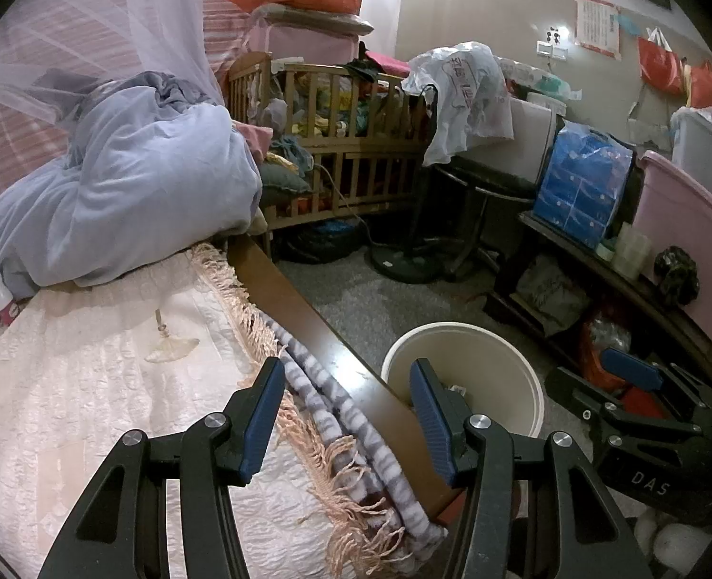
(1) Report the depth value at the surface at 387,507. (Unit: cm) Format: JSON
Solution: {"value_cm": 17.9}
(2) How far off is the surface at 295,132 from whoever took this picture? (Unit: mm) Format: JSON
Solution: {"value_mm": 895}
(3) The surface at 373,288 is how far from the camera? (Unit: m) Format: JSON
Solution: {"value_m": 1.157}
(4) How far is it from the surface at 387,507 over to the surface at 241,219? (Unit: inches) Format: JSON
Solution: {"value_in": 16.3}
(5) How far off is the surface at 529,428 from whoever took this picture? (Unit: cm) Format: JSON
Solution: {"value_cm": 34.3}
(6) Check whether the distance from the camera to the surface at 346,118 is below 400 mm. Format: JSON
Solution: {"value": false}
